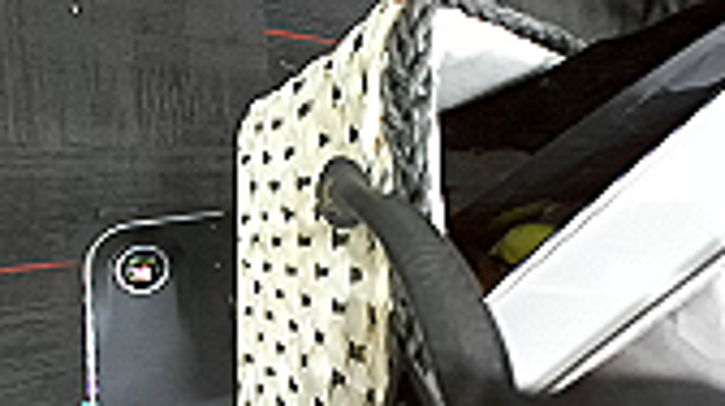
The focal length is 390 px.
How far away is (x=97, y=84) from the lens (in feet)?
2.16

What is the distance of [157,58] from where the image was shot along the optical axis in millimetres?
713

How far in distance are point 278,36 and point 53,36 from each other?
0.41 metres

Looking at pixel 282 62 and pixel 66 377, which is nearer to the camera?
pixel 66 377

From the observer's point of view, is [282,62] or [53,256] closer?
[53,256]

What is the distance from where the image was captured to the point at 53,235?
0.61 meters

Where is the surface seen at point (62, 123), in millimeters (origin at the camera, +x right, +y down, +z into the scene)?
(-483, -149, 629)

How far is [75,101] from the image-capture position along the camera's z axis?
2.101 ft

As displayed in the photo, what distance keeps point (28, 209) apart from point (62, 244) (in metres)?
0.07

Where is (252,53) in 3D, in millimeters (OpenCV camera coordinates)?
(-222, -337, 814)

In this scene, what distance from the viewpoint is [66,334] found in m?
0.61

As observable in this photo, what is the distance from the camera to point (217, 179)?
755mm

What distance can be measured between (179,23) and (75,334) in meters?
0.58

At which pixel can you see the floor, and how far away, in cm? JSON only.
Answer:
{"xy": [131, 118], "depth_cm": 68.3}

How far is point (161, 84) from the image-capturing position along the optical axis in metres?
0.71

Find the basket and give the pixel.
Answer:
(308,282)

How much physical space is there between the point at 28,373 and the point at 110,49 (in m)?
0.54

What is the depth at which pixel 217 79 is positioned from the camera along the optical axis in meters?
0.77
